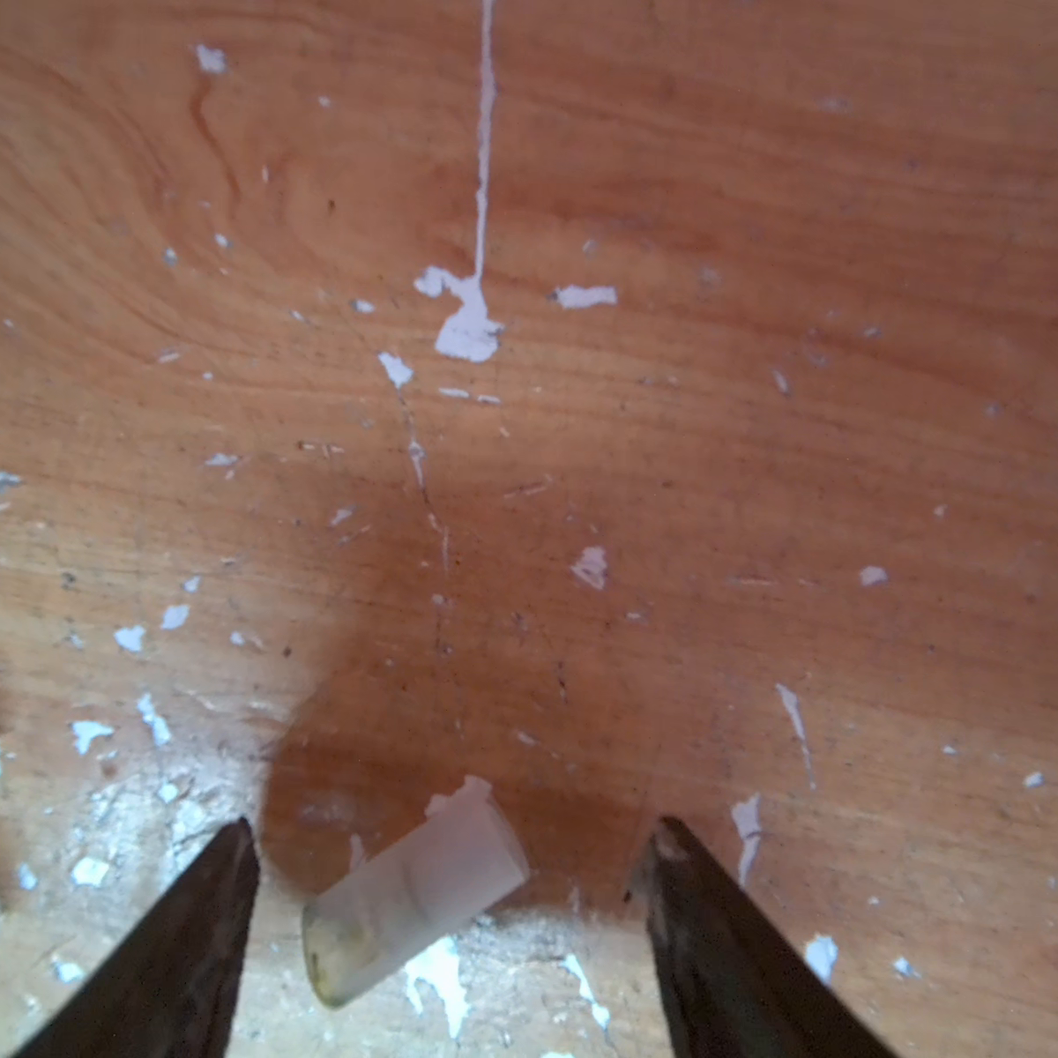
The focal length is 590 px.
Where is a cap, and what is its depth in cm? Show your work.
Position in the image: (413, 893)
Edge pixels: (307, 967), (507, 820)
Span in pixels = √((507 - 307)² + (967 - 820)²) = 248 px
Real span ≈ 4.3 cm
Depth = focal length × real span / span in pixels = 590 × 4.3 / 248 = 10.2 cm
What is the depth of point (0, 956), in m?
0.103
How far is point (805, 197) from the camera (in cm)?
10.1
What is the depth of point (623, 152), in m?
0.100
